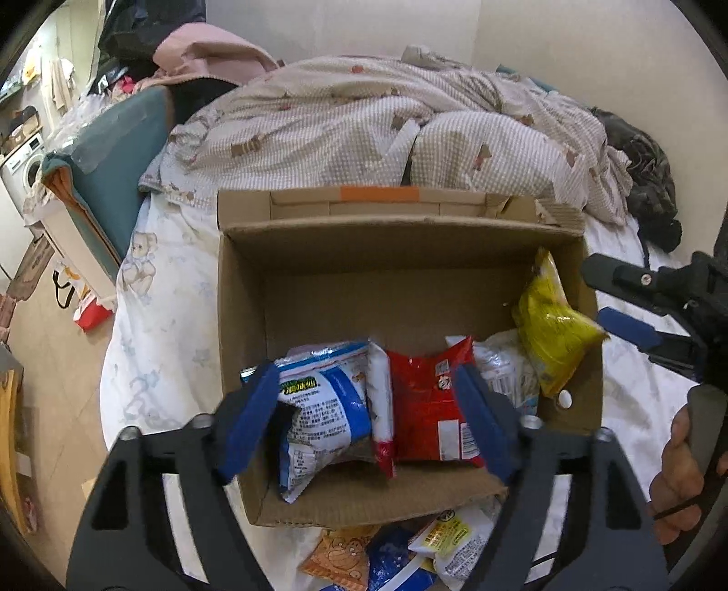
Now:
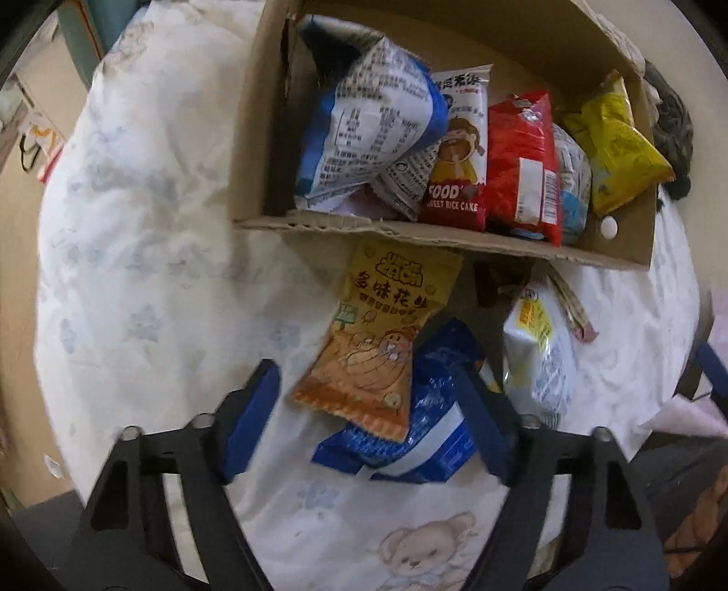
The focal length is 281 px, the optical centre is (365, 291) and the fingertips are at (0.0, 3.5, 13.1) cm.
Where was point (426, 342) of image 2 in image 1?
[380, 540]
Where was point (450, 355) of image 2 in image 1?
[392, 549]
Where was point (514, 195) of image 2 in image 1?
[437, 448]
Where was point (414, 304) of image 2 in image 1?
[368, 525]
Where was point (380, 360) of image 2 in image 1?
[346, 555]
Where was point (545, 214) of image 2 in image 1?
[465, 454]
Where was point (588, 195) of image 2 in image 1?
[536, 386]
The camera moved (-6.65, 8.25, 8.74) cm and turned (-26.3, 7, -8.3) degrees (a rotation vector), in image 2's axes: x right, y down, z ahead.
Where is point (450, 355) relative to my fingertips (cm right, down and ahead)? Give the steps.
Match in image 1: (392, 549)
Lens distortion: significant, but it mostly cancels in the depth
Corrected for the turn = (392, 549) rotated by (26.3, -7, 8.3) degrees = (334, 372)
Disparity in x = 334 - 450 = -116 px
Pixels from centre = 334 - 365 = -31 px
Depth = (focal length × move right - pixels from centre × move ahead) / disparity = (281 × (-6.65) - (-31) × 8.74) / (-116) = (-1868.65 - (-270.94)) / (-116) = -1597.71 / (-116) = 13.8 cm
Right of the camera ≈ 4.4 cm
Down from the camera ≈ 3.3 cm
From the fingertips = (right, down, depth) - fingertips = (4.4, 3.3, 13.8) - (0.0, 3.5, 13.1) = (4.4, -0.2, 0.7) cm
Between the fingers? maybe
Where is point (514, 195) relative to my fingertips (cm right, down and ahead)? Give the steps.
Match in image 1: (437, 448)
Lens distortion: too large to triangulate
Estimated depth ≈ 13.6 cm
Right of the camera ≈ 8.4 cm
Down from the camera ≈ -5.4 cm
From the fingertips = (right, down, depth) - fingertips = (8.4, -5.4, 13.6) - (0.0, 3.5, 13.1) = (8.4, -8.9, 0.5) cm
Between the fingers? no
